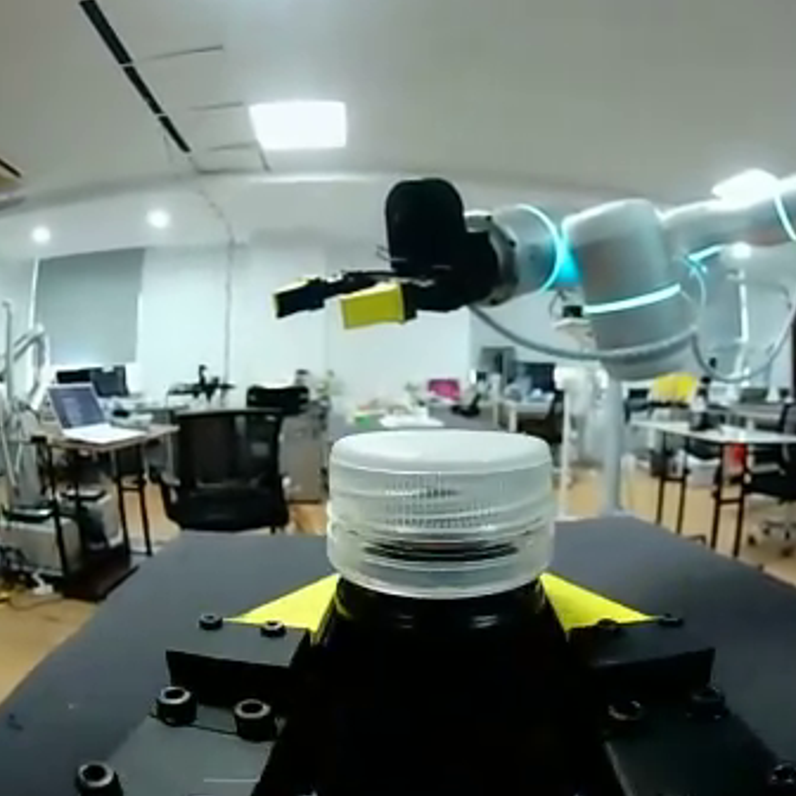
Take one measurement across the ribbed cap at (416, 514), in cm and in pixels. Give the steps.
Actual size ≈ 4.6 cm
Edges: (328, 514), (555, 514)
Size in the image = 555 - 328 = 227 px
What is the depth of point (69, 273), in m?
3.42
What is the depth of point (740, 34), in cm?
140.1
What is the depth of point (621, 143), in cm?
255.2
